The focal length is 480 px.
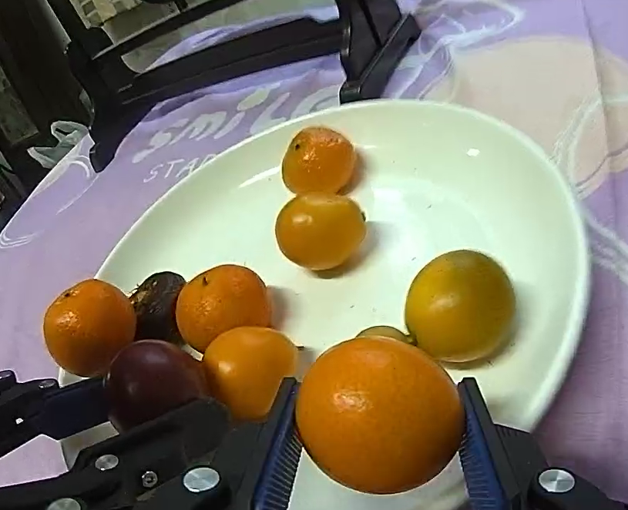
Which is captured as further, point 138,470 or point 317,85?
point 317,85

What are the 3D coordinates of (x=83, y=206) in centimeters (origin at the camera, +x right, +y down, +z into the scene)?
(-23.1, -4.9, 43.2)

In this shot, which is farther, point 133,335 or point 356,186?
point 356,186

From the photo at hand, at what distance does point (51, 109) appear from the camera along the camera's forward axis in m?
1.389

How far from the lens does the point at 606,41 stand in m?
0.249

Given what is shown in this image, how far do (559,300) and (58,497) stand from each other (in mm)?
157

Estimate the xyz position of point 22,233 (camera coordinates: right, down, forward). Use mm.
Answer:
(-334, -26, 468)

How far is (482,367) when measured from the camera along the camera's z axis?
0.157 metres

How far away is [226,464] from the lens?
0.283 ft

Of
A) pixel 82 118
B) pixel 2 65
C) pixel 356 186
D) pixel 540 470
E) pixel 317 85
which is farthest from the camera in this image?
pixel 82 118

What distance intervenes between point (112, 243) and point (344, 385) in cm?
30.2

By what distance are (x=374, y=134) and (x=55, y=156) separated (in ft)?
4.027

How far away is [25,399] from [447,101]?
0.280 meters

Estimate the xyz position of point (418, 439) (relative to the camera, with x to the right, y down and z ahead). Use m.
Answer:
(0.022, 0.039, 0.094)

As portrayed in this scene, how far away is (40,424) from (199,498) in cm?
10.9

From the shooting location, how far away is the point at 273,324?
22.1cm

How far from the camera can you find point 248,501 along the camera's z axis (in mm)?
75

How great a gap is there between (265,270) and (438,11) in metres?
0.307

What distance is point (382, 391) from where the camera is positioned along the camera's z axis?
0.098 m

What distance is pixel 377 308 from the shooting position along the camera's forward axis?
0.200 metres

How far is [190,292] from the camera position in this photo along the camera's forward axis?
8.10 inches

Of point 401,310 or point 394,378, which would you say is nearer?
point 394,378

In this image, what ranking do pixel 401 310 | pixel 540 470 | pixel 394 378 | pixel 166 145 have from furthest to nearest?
1. pixel 166 145
2. pixel 401 310
3. pixel 394 378
4. pixel 540 470
